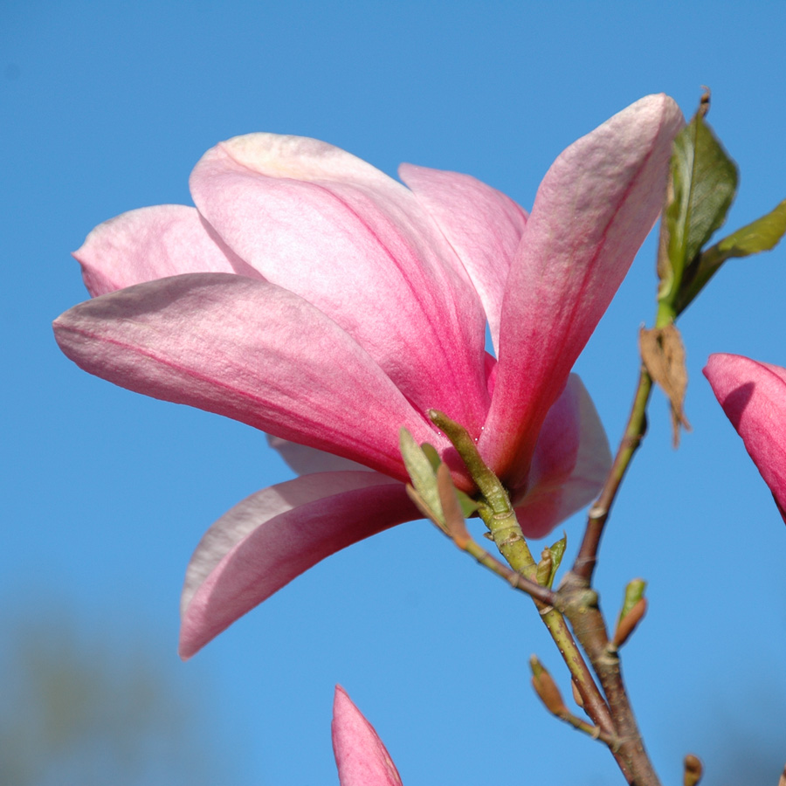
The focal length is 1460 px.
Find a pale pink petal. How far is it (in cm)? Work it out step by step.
Location: (246, 361)
Endpoints: (72, 308), (445, 441)
Size in pixels = √((445 − 72)² + (441 − 308)²) = 396 px
Actual size ≈ 9.4 cm
Depth = focal length × actual size ÷ size in pixels = 1460 × 9.4 ÷ 396 = 34.7 cm
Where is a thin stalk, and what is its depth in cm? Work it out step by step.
Location: (613, 479)
Endpoints: (580, 576), (648, 372)
Size in pixels = √((648 − 580)² + (576 − 372)²) = 215 px
Actual size ≈ 4.4 cm
Depth = focal length × actual size ÷ size in pixels = 1460 × 4.4 ÷ 215 = 29.9 cm
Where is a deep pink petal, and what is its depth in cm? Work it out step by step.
Location: (575, 265)
Endpoints: (491, 462), (645, 98)
Size in pixels = √((645 − 491)² + (462 − 98)²) = 395 px
Actual size ≈ 9.2 cm
Depth = focal length × actual size ÷ size in pixels = 1460 × 9.2 ÷ 395 = 34.0 cm
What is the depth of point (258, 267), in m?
0.375
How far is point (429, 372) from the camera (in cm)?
37.4
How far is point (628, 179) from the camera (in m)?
0.328
